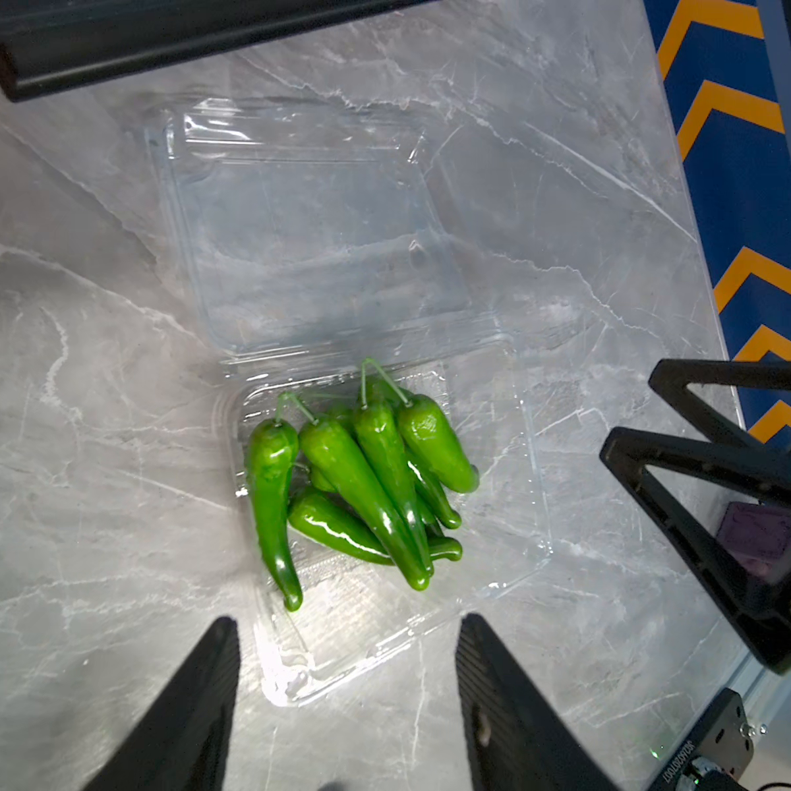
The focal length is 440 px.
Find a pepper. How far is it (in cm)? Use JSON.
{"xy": [275, 443], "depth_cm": 20.0}
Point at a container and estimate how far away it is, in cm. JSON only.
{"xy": [328, 256], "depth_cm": 26.1}
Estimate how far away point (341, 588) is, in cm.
25.6
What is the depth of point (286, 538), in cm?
22.6
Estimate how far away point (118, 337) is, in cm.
21.2
